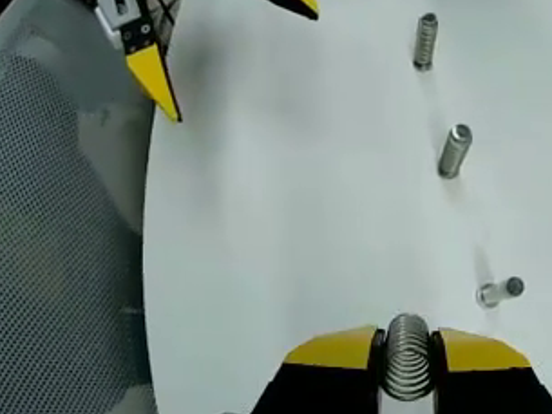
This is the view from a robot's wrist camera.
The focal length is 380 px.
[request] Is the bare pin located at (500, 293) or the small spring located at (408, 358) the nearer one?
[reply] The small spring.
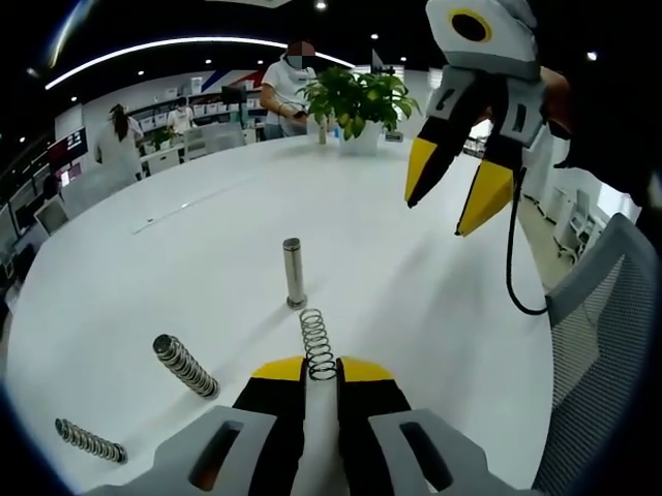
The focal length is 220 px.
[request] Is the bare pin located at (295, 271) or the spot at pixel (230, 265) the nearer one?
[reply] The bare pin located at (295, 271).
